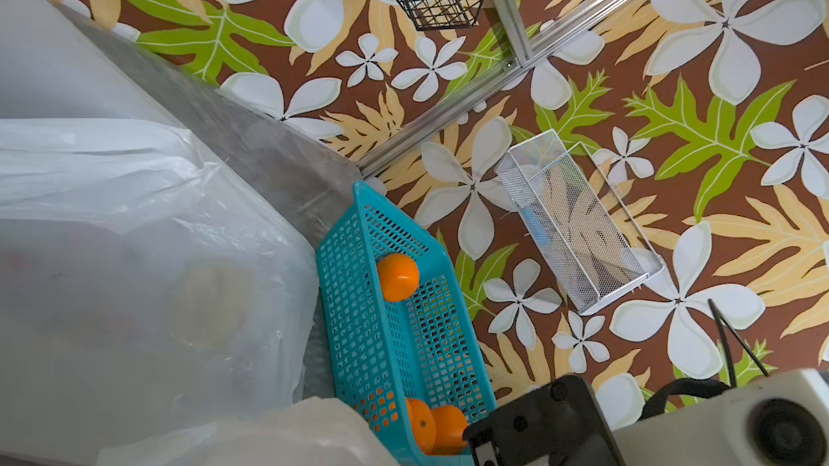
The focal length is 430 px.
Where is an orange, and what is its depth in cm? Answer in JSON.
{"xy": [399, 269], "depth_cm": 66.1}
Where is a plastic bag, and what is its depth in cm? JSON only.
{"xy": [92, 285], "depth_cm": 31.3}
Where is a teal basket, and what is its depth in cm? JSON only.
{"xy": [373, 343], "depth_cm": 46.8}
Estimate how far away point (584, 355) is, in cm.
74.3
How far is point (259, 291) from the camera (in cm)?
44.7
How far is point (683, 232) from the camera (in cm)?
71.2
